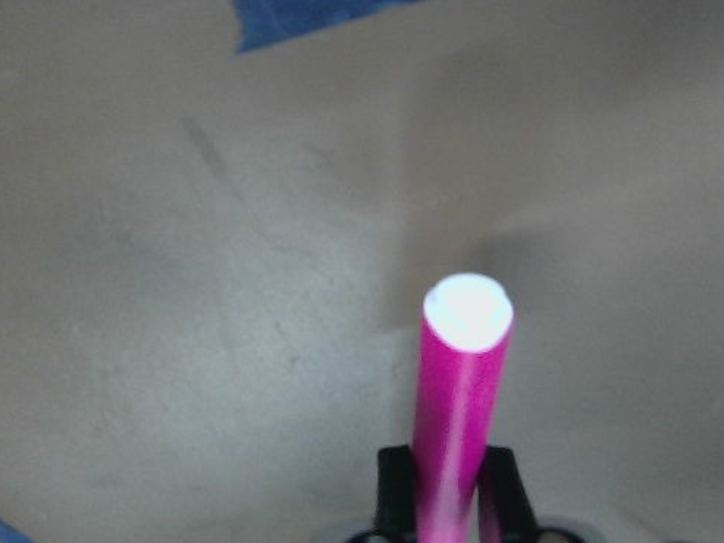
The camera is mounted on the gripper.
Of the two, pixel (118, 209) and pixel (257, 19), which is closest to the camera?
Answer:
pixel (257, 19)
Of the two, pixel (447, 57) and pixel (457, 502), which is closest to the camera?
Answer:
pixel (447, 57)
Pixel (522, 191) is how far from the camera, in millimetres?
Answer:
133 millimetres
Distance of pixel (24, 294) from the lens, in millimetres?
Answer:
150 millimetres
